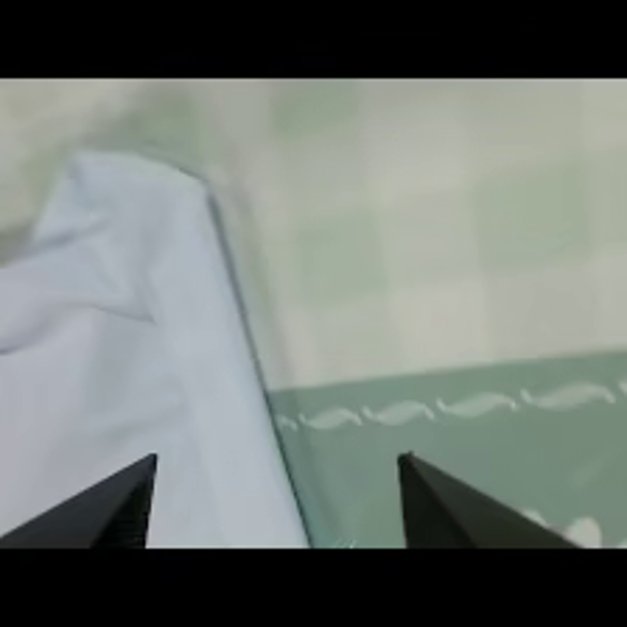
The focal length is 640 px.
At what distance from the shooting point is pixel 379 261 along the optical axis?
0.29 metres

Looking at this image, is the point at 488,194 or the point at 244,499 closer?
the point at 488,194

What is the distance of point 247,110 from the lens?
0.30 metres

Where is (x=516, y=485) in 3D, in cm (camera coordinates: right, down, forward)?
(10.8, 6.1, 28.5)

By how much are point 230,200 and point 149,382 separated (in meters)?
0.12

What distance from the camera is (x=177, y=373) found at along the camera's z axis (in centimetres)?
36.3

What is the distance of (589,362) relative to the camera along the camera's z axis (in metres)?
0.26

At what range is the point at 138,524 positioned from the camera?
0.575ft

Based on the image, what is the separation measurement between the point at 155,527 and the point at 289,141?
0.25 metres

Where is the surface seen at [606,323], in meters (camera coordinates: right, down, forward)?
(0.130, -0.010, 0.250)

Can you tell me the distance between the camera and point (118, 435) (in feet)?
1.32

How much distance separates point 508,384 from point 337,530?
0.12m

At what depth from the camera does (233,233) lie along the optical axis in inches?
12.72

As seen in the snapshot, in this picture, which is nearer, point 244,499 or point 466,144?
point 466,144

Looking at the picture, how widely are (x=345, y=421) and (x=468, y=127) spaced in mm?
147

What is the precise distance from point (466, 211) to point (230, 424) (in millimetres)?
167

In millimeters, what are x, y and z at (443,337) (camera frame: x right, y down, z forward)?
(76, -5, 284)

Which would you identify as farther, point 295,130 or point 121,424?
point 121,424

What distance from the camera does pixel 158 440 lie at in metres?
0.39

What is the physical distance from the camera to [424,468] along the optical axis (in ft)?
0.60

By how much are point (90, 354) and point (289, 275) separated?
0.15 m
